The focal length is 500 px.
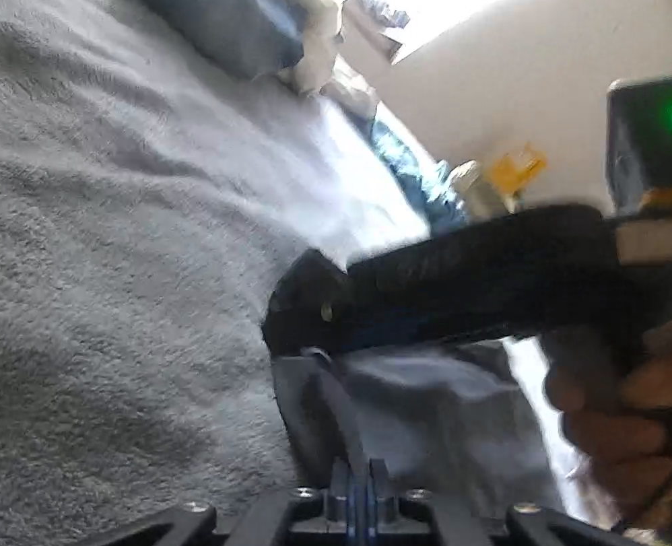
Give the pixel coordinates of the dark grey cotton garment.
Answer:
(419,411)

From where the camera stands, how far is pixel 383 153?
80.4 centimetres

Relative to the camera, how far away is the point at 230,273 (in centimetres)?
21.7

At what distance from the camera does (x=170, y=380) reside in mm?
146

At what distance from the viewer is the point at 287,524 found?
0.286 feet

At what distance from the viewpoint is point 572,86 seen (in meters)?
2.200

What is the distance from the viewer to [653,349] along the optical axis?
13.6 centimetres

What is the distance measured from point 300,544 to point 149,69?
11.93 inches

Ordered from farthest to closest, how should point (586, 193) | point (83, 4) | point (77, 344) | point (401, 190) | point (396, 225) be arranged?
1. point (586, 193)
2. point (401, 190)
3. point (396, 225)
4. point (83, 4)
5. point (77, 344)

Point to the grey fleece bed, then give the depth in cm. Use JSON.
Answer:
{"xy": [15, 228], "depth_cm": 13.1}

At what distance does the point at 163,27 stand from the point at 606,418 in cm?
43.2

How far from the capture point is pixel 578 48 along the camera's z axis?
2.099 meters

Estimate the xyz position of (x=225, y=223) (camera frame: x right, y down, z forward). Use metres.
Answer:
(-0.054, -0.025, 0.242)

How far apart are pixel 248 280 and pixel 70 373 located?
0.376 feet

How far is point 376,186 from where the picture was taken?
61.5cm

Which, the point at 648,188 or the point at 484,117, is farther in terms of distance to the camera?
the point at 484,117

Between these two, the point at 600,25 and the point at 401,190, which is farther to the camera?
the point at 600,25

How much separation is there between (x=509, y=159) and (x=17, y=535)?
2456 millimetres

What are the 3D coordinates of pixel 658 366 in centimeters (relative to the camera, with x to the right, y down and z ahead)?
(10.0, 2.5, 13.0)
